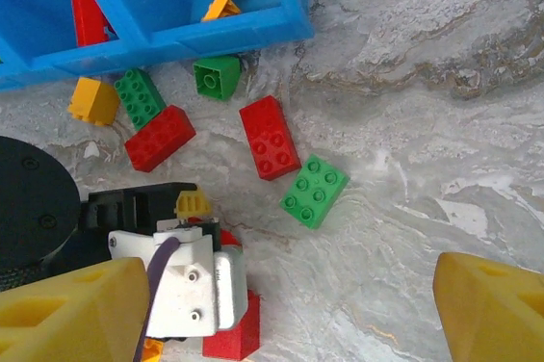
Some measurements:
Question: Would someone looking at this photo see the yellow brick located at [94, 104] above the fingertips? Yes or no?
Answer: Yes.

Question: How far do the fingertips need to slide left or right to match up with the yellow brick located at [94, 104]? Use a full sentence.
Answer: The sideways correction needed to align the end effector with the yellow brick located at [94, 104] is 19.3 centimeters left.

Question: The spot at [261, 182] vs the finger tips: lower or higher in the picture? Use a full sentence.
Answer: The spot at [261, 182] is higher in the picture.

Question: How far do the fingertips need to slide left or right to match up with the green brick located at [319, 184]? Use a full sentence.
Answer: The sideways correction needed to align the end effector with the green brick located at [319, 184] is 2.4 centimeters right.

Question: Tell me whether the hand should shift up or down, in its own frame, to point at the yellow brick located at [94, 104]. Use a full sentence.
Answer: In the gripper's frame, the vertical direction toward the yellow brick located at [94, 104] is down.

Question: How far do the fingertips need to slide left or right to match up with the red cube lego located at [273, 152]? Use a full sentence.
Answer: The sideways correction needed to align the end effector with the red cube lego located at [273, 152] is 1.1 centimeters left.

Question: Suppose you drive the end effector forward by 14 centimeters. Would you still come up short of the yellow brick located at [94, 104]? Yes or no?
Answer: Yes

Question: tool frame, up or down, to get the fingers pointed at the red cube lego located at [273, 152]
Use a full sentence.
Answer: For pointing at the red cube lego located at [273, 152], the required vertical shift in the gripper's own frame is down.

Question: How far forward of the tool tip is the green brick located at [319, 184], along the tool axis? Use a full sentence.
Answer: The forward distance from the fingertips along the tool axis to the green brick located at [319, 184] is 17.0 centimeters.

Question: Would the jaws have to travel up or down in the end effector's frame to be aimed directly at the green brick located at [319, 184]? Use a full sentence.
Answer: In the end effector's frame, the vertical direction toward the green brick located at [319, 184] is down.

